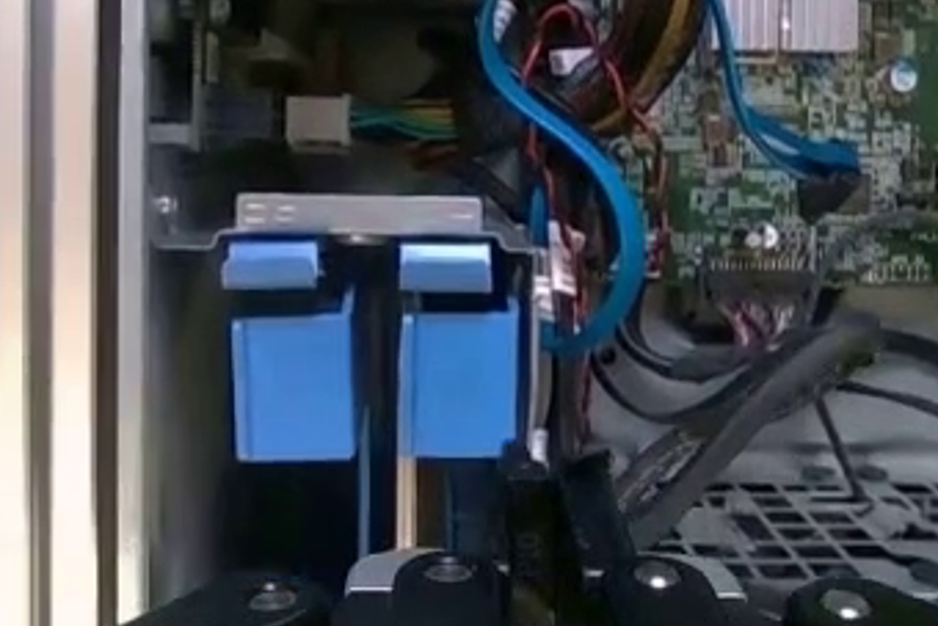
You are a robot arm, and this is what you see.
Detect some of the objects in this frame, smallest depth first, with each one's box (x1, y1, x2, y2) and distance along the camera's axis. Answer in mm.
1. multicolored wire bundle: [350, 99, 458, 143], 270 mm
2. black cable: [444, 157, 527, 221], 286 mm
3. black cable: [615, 284, 756, 386], 328 mm
4. black cable: [590, 356, 742, 427], 340 mm

